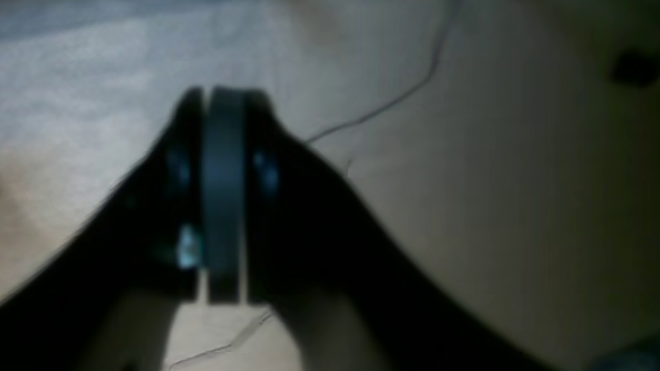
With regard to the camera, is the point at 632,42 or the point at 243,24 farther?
the point at 632,42

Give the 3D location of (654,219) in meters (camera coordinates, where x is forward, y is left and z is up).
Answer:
(0.335, -0.185, -0.019)

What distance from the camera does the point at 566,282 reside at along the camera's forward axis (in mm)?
328

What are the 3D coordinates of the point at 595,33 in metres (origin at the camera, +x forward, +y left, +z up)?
(0.264, -0.124, 0.074)

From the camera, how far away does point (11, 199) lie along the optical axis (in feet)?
0.64

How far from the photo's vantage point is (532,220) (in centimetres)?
29.8

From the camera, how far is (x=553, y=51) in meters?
0.26

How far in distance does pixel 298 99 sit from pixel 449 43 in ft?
0.24

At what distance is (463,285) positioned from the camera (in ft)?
0.98

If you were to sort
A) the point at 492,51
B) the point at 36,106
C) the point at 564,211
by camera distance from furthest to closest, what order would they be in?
the point at 564,211
the point at 492,51
the point at 36,106

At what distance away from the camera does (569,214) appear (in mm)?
307

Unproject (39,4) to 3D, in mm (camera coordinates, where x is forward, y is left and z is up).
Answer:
(171, 111, 70)

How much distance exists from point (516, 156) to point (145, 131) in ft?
0.61

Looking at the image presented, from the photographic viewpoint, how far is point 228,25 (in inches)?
7.92

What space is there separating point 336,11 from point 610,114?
161 millimetres

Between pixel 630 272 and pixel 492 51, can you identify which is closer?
pixel 492 51

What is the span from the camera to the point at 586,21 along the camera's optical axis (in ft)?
0.85

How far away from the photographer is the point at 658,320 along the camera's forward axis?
0.38 meters

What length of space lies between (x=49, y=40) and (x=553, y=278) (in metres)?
0.30

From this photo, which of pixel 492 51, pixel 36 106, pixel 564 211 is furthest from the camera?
pixel 564 211

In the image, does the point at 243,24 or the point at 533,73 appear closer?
the point at 243,24

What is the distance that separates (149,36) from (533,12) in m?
0.17
